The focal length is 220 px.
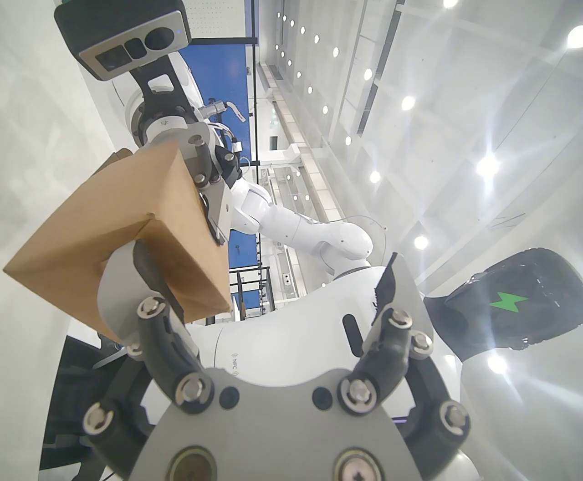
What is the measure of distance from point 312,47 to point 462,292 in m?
8.17

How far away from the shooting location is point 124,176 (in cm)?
12.5

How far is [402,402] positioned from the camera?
12.13 inches

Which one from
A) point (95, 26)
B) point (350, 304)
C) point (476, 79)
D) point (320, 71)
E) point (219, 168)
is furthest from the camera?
point (320, 71)

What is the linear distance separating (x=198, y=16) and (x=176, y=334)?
3.02 m

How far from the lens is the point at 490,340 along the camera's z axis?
1.258ft

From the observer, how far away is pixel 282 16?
6.44 metres

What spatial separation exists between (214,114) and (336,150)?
6.91 m

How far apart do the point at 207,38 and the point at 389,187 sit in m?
4.41

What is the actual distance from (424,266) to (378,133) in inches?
123.78

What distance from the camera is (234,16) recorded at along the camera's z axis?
2.00 m

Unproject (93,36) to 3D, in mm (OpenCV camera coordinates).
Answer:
(-97, -110, 101)

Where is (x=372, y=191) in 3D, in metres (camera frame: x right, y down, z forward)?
(2.343, -1.312, 5.395)

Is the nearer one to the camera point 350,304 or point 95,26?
point 95,26

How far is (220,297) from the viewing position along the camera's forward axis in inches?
5.03

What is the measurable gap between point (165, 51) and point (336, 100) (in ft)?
23.30

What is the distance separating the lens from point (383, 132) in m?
4.79

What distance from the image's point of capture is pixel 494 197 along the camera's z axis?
3194mm

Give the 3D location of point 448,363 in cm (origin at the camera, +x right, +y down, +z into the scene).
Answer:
(28.5, 19.9, 34.7)

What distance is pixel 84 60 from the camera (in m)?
0.11

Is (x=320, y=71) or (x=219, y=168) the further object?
(x=320, y=71)

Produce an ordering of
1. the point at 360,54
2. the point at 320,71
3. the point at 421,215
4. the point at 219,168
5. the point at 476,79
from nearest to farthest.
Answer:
the point at 219,168, the point at 476,79, the point at 421,215, the point at 360,54, the point at 320,71

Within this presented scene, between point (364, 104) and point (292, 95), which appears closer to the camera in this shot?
point (364, 104)
